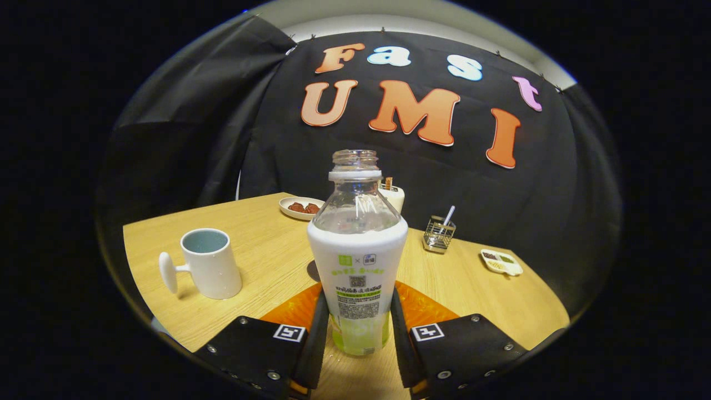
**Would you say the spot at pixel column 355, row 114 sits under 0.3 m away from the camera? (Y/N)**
N

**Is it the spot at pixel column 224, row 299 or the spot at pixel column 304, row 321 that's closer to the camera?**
the spot at pixel column 304, row 321

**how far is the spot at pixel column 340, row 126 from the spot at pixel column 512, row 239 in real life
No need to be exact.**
0.91 m

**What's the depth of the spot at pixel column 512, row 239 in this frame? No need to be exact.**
0.55 m

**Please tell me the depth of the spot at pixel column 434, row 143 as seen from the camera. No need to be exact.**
0.60 m

